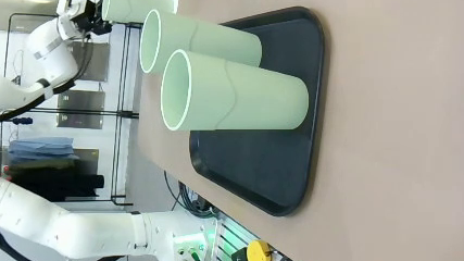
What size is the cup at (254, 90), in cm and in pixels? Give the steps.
Real size ≈ 17.2 cm
Endpoints: (161, 90), (306, 90)
Size in pixels = 306 − 161 = 145 px
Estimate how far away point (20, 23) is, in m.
3.832
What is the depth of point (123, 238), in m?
0.929
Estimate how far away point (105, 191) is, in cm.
445.1
